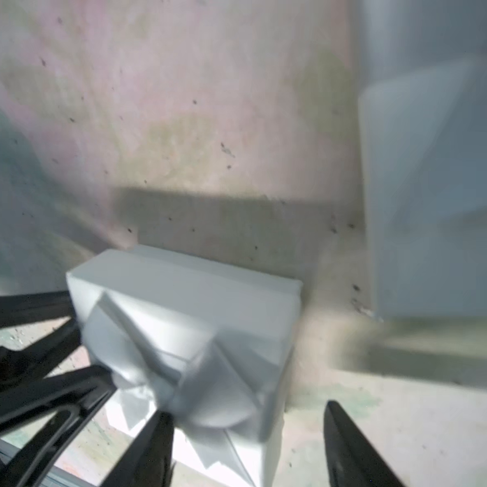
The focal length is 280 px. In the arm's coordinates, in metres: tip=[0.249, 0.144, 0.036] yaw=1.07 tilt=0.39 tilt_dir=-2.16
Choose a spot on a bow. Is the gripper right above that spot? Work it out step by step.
Bow: at (185, 385)
Where the gripper would land: (244, 414)
Offset right in the picture ≈ -0.013 m
Offset up in the picture ≈ 0.020 m
Picture right, in the arm's axes = (cos(yaw), sin(yaw)) = (cos(1.07), sin(1.07)) = (0.480, 0.877)
Picture up, in the arm's axes = (-sin(yaw), cos(yaw)) = (-0.877, 0.480)
Move = offset right · picture right + offset up · picture up = -0.013 · (0.480, 0.877) + 0.020 · (-0.877, 0.480) = (-0.024, -0.002) m
Goal = tip + move = (0.249, 0.144) + (-0.024, -0.002) = (0.225, 0.142) m
Length of the move = √((-0.024)² + (-0.002)²) = 0.024 m
Lined up (within 0.02 m)? 0.024 ≥ 0.02, so no
